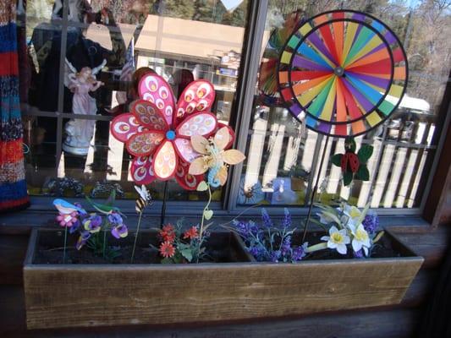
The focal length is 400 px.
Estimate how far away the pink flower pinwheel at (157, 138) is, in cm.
108.5
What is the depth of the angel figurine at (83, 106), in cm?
139.6
